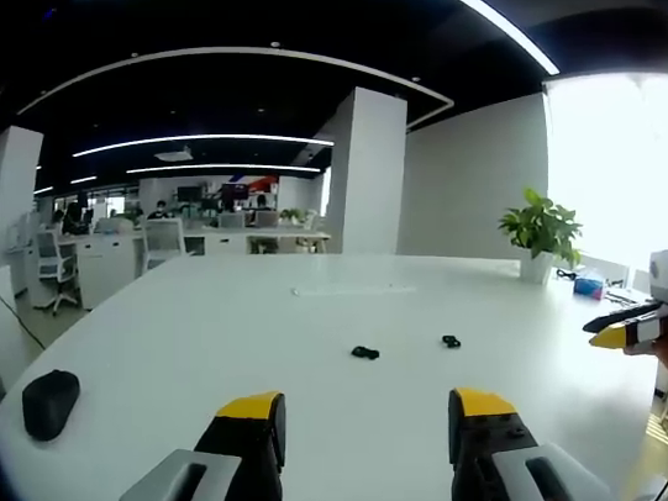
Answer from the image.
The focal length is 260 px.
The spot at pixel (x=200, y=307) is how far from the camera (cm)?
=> 42.5 centimeters
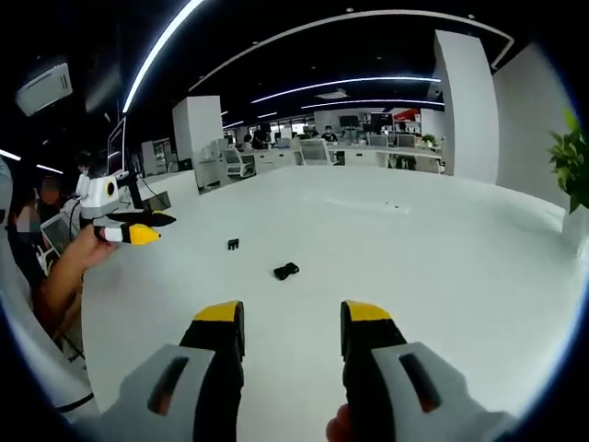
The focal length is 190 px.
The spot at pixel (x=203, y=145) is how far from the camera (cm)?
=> 427.9 centimeters
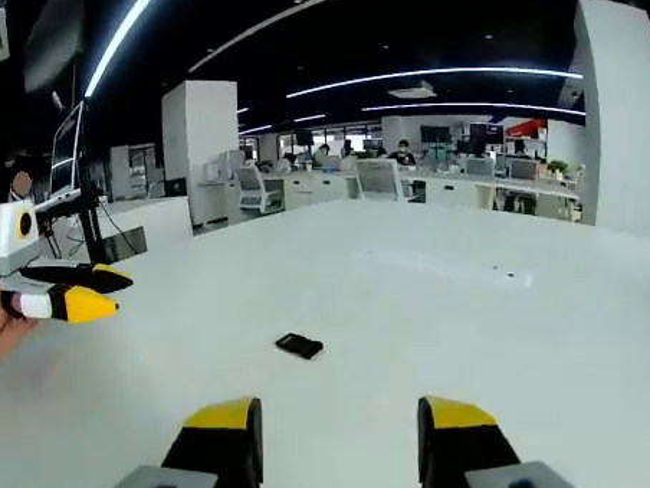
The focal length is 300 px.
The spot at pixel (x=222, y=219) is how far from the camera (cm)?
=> 482.3 centimeters
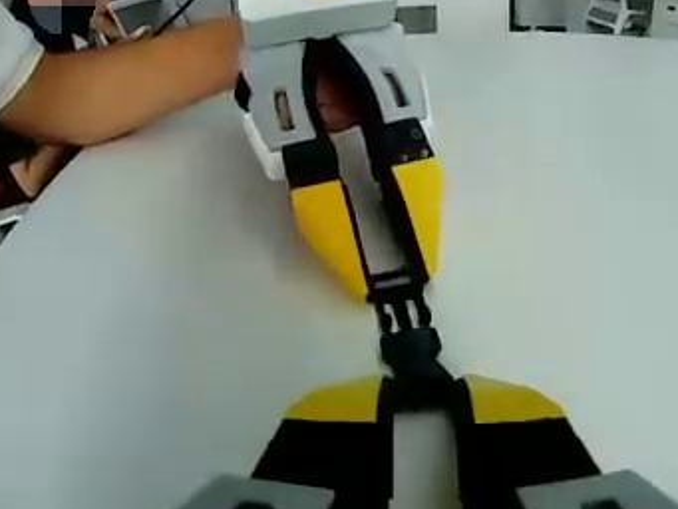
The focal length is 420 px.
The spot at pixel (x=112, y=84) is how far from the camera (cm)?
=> 31.9 centimeters
